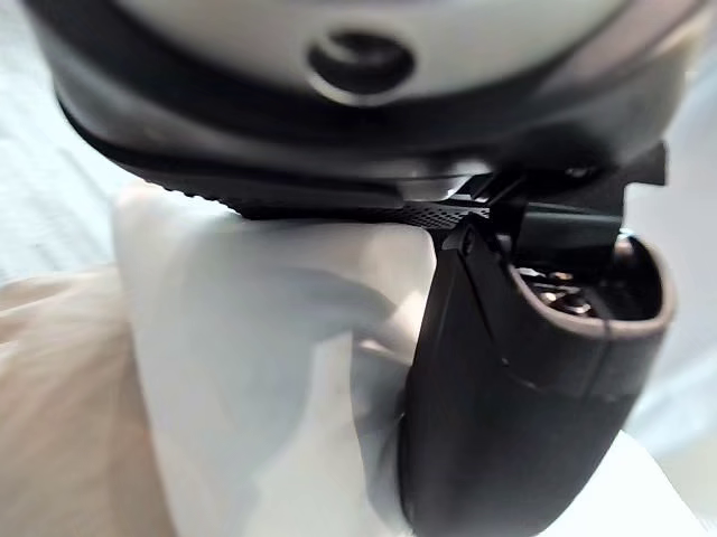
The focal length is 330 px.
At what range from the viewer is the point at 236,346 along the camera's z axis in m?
0.10

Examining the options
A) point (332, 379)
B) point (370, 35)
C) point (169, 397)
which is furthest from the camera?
point (169, 397)

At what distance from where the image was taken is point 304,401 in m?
0.09

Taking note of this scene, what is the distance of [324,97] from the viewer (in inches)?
2.00

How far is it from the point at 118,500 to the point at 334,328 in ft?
0.28

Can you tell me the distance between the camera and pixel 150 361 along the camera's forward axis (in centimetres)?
11.7

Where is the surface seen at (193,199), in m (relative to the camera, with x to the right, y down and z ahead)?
(-0.067, -0.032, 0.125)

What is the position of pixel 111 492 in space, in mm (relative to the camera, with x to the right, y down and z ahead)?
(-79, 63, 101)

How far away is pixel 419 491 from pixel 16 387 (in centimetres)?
14.5

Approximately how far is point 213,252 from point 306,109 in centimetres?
8.3

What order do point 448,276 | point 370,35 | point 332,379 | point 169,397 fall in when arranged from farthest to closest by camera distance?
point 169,397 → point 332,379 → point 448,276 → point 370,35

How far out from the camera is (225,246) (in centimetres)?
11.7

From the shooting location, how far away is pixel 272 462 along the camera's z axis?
8.3 cm

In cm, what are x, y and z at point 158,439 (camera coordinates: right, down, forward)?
(-6.9, 4.9, 10.8)

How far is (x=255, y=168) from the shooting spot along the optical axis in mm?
60

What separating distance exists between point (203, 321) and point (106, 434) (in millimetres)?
52

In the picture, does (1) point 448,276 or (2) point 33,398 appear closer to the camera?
(1) point 448,276

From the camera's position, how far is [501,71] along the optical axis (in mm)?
47

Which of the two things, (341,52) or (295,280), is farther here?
(295,280)

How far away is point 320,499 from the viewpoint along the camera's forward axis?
7.8cm

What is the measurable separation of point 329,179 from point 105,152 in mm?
41

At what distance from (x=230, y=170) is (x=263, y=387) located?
0.06 m

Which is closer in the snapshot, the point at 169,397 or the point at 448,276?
the point at 448,276
